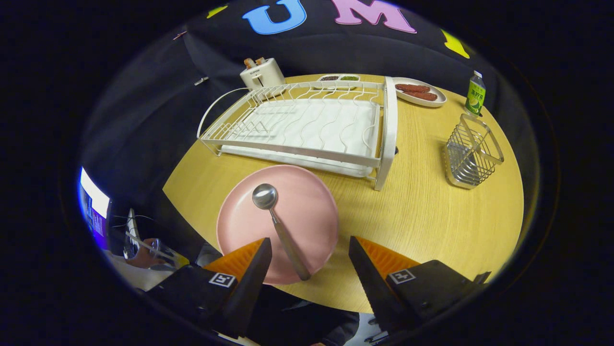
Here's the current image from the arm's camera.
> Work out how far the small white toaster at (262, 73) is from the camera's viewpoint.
37.3 cm
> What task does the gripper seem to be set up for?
It seems to be about to pick up tableware, perhaps to put it away in the racks.
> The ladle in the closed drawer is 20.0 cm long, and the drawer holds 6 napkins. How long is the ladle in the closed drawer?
The ladle is 20.0 cm long.
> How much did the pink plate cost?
The photo can't show what the pink plate cost, so I can't tell.
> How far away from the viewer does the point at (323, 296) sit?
14.3 cm
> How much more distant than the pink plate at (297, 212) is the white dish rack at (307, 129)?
9.8 cm
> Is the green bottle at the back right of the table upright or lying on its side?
The green bottle is standing upright.
